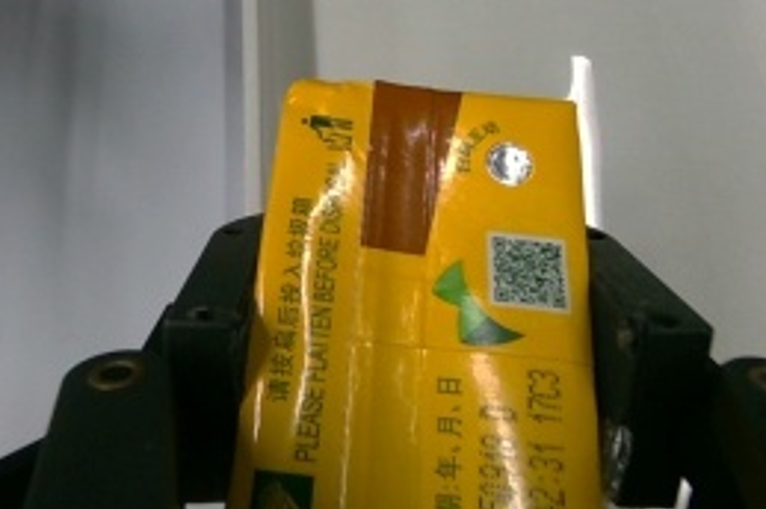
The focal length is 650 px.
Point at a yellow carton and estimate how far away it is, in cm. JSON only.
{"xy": [418, 463], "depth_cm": 6.9}
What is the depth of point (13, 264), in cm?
23.8
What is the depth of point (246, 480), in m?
0.068
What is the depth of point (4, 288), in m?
0.235
